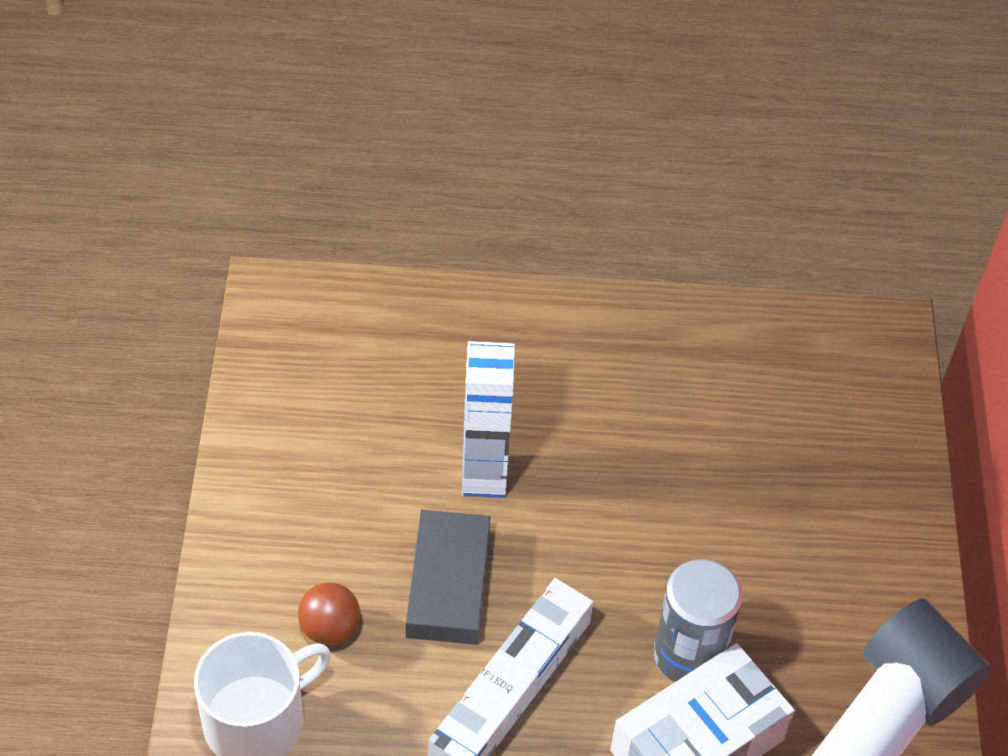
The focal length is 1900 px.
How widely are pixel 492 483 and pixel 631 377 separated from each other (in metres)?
0.207

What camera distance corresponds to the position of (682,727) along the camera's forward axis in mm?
1643

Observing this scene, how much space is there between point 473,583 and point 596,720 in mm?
169

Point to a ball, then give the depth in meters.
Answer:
(328, 613), 1.704 meters

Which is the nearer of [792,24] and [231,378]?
[231,378]

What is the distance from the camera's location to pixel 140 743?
257.2 centimetres

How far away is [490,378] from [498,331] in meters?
0.274

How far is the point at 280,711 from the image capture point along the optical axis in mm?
1614

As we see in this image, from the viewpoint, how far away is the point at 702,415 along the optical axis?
6.279 ft

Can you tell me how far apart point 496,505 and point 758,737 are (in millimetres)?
352

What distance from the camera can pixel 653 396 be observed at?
1.926 meters

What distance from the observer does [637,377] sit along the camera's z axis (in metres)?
1.938

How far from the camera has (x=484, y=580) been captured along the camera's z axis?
178.0 cm

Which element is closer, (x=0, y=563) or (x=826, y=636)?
(x=826, y=636)

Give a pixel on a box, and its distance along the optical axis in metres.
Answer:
(708, 713), 1.652 metres

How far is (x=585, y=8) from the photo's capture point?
345.1 cm

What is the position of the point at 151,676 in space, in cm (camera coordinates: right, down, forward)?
(-48.7, 41.3, 263.2)

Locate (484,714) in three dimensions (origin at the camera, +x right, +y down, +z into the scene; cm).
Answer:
(-1.7, 29.4, 166.3)

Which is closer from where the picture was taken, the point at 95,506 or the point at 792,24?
the point at 95,506
